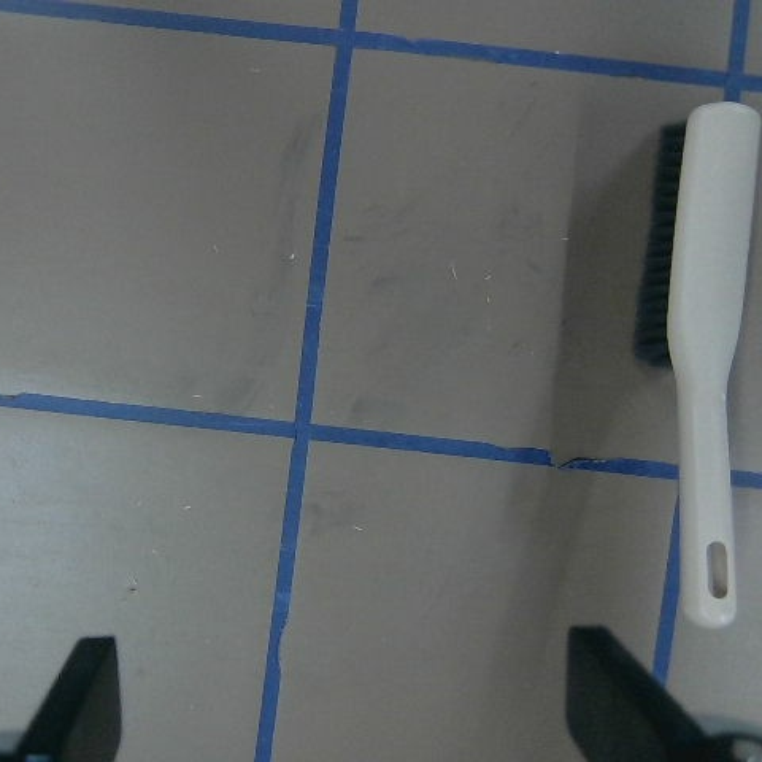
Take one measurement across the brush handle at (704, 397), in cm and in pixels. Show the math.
Actual size ≈ 27.1 cm
Edge pixels: (693, 620), (719, 103)
Size in pixels = √((719 - 693)² + (620 - 103)²) = 518 px
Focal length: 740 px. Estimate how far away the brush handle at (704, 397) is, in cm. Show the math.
Distance = focal length × actual size / size in pixels = 740 × 27.1 / 518 = 38.7 cm
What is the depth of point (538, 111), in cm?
44.2
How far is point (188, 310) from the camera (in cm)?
45.0
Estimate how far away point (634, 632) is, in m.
0.455
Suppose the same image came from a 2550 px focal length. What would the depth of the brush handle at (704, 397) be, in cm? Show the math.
Distance = focal length × actual size / size in pixels = 2550 × 27.1 / 518 = 133.4 cm
